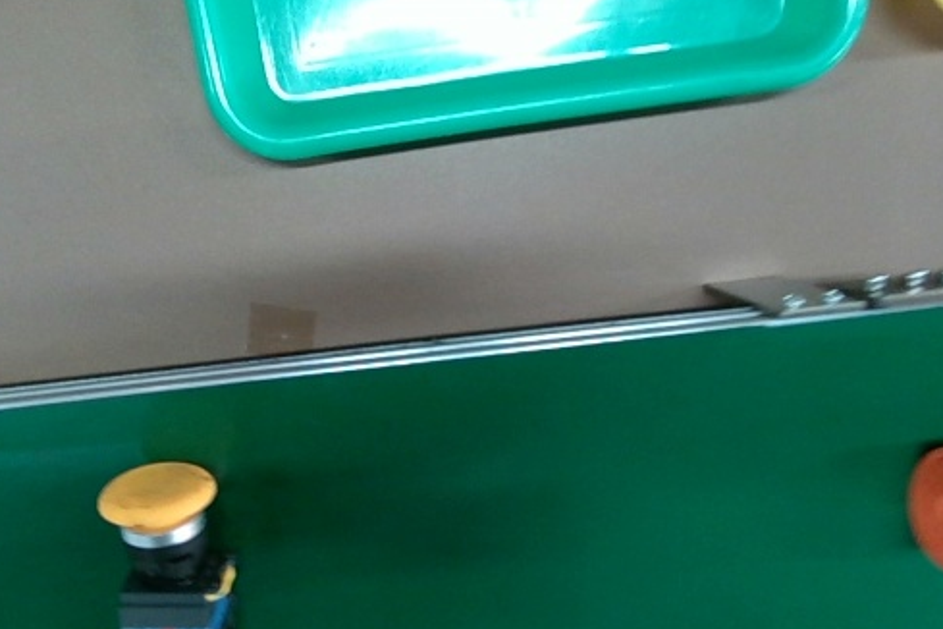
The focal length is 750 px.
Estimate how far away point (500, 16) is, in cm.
29.8
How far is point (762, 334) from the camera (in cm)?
26.9
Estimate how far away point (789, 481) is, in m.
0.29
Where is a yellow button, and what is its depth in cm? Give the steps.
Position in the image: (155, 498)
Edge pixels: (99, 513), (215, 484)
Apparent size = √((215 − 99)² + (513 − 484)²) = 120 px
Physical size ≈ 4.0 cm
Depth = focal length × physical size / apparent size = 750 × 4.0 / 120 = 25.0 cm
